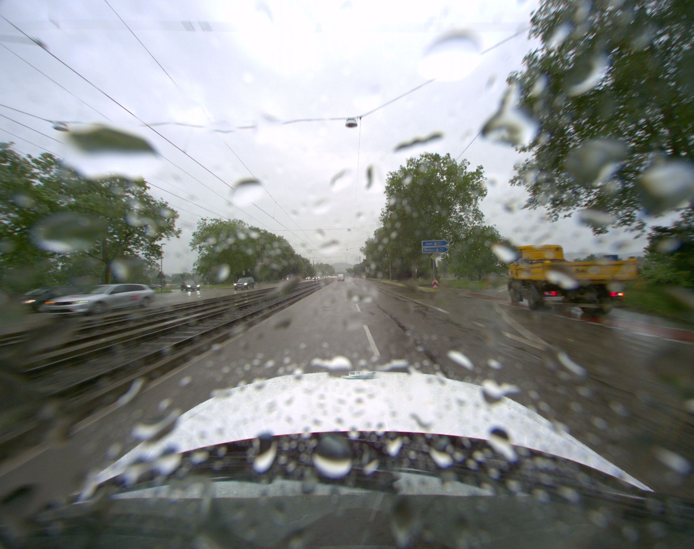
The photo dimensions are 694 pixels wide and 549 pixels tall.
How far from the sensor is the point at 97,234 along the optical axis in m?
21.4

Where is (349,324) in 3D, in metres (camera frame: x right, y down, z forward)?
(-0.07, 1.57, 7.96)

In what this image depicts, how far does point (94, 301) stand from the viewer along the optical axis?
1269 centimetres

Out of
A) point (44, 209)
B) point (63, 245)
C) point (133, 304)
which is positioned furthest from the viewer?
point (63, 245)

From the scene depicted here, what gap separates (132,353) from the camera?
6.02 m

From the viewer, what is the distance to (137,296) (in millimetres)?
14492

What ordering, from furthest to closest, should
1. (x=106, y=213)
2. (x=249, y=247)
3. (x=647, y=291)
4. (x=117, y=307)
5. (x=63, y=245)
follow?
1. (x=249, y=247)
2. (x=63, y=245)
3. (x=106, y=213)
4. (x=647, y=291)
5. (x=117, y=307)

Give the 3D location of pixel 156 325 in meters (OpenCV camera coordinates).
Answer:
(-7.11, 1.86, 9.43)

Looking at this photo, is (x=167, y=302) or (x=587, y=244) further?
(x=167, y=302)

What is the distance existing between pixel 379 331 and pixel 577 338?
15.3 ft

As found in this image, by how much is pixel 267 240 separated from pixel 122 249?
4682cm

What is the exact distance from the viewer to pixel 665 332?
6691 mm

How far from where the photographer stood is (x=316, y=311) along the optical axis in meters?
11.0

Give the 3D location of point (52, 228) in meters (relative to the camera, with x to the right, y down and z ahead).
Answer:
(-23.93, -3.48, 20.73)

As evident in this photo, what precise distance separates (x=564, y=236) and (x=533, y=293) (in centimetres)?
270

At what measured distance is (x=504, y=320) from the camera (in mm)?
8510

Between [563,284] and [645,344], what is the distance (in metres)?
4.15

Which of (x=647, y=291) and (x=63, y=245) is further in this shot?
(x=63, y=245)

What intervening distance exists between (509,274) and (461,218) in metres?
20.9

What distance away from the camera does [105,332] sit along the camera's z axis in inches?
349

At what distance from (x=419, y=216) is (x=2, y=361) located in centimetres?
3321

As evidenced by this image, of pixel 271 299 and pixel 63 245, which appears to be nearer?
pixel 271 299

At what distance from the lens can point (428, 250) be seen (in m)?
24.5
